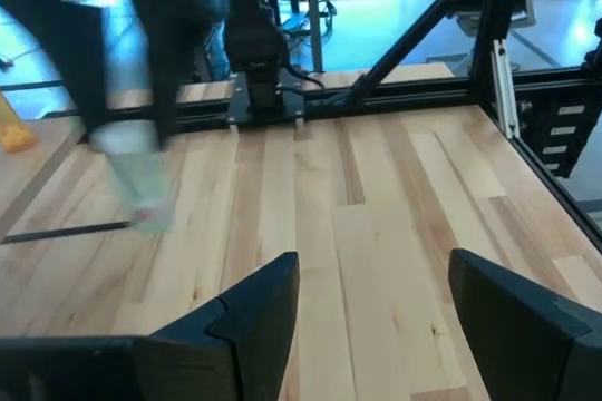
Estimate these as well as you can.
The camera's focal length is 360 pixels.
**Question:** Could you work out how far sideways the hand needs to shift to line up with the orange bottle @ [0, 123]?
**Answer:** left by 0.283 m

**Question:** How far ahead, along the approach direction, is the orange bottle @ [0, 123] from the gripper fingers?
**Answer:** 0.194 m

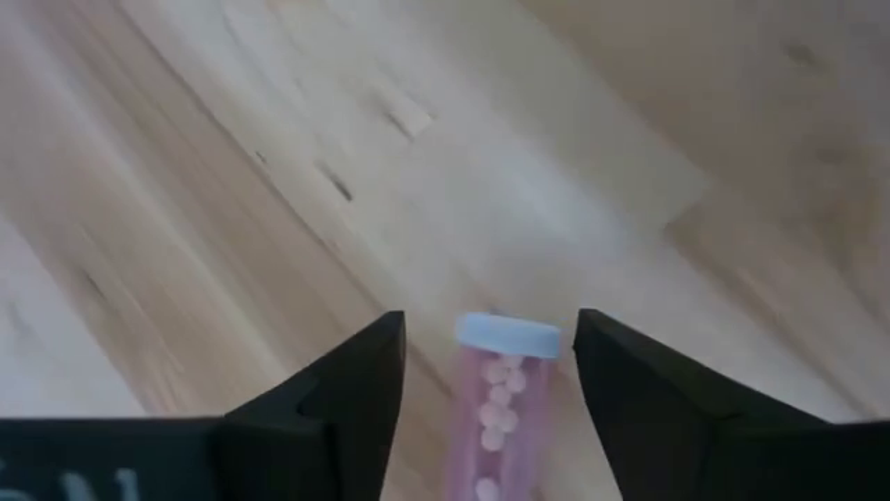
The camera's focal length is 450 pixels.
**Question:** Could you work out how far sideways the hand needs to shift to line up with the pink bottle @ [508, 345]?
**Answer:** right by 0.005 m

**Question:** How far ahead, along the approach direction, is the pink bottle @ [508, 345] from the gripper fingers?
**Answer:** 0.011 m

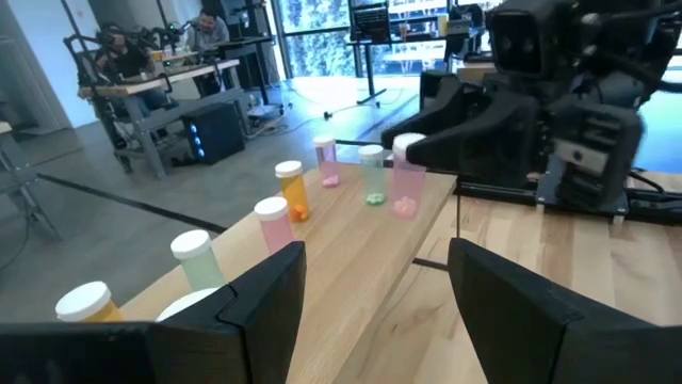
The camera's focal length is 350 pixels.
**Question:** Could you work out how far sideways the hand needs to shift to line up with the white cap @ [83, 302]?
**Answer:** left by 0.165 m

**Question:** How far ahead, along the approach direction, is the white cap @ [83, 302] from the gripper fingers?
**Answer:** 0.071 m

